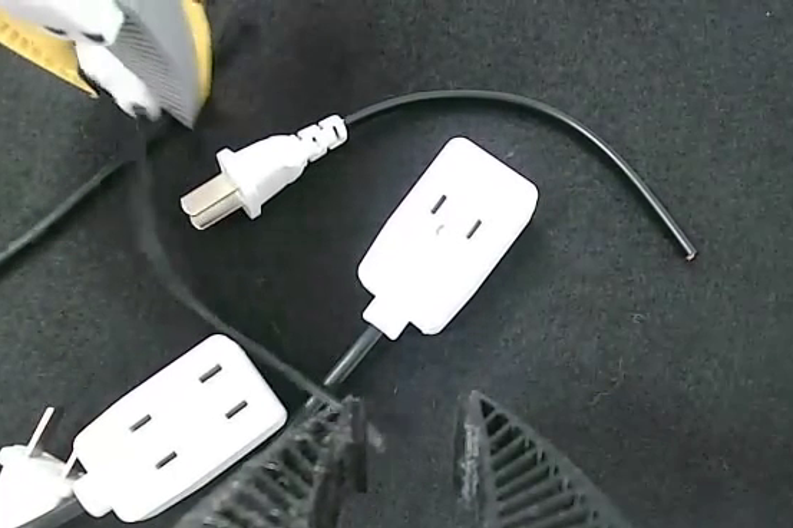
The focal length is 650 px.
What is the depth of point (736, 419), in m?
0.182
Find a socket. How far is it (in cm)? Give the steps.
Location: (449, 234)
Edge pixels: (377, 328), (503, 162)
Apparent span = √((503 - 377)² + (328 - 162)²) = 208 px
Real span ≈ 5.6 cm
Distance = focal length · real span / apparent span = 650 · 5.6 / 208 = 17.5 cm
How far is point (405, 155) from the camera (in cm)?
20.0
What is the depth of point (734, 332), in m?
0.186
